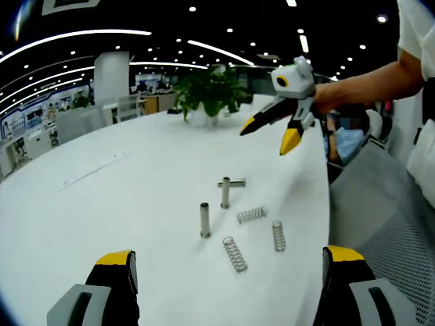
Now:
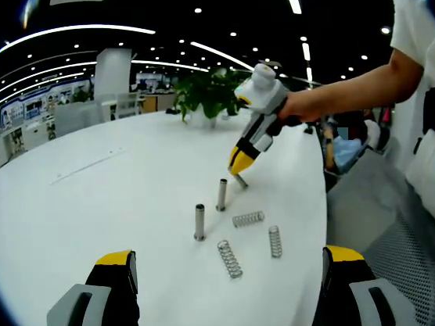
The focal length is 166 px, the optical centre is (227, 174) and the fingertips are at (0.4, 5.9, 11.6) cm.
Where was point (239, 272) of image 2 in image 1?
[244, 266]
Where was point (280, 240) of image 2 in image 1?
[283, 234]
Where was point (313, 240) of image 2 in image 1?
[316, 233]
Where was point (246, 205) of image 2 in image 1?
[249, 202]
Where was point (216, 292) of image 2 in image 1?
[220, 289]
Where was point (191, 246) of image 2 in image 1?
[196, 244]
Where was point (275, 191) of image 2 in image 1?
[278, 187]
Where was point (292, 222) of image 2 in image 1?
[295, 217]
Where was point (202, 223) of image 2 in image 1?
[207, 221]
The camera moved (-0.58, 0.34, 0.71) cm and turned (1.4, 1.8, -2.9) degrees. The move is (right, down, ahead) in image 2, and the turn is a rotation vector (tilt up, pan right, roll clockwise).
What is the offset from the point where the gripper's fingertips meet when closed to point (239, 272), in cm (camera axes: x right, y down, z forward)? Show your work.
Same point in image 1: (244, 266)
Lens distortion: too large to triangulate
Depth by eye ≈ 18.2 cm
Right of the camera ≈ 1.6 cm
Down from the camera ≈ 12.3 cm
From the fingertips = (right, down, depth) − fingertips = (1.6, 12.3, 18.2) − (0.4, 5.9, 11.6) = (1.2, 6.4, 6.6) cm
Between the fingers? no
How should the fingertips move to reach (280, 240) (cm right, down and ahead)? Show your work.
Same point in image 1: (283, 234)
Lens distortion: small
Corrected for the turn = (283, 234) rotated by (-1.4, -1.8, 2.9) degrees = (275, 241)
Parallax in x = 275 − 280 = -5 px, too small to triangulate
Depth by eye ≈ 22.9 cm
Right of the camera ≈ 8.1 cm
Down from the camera ≈ 10.0 cm
From the fingertips = (right, down, depth) − fingertips = (8.1, 10.0, 22.9) − (0.4, 5.9, 11.6) = (7.7, 4.1, 11.3) cm
Between the fingers? no
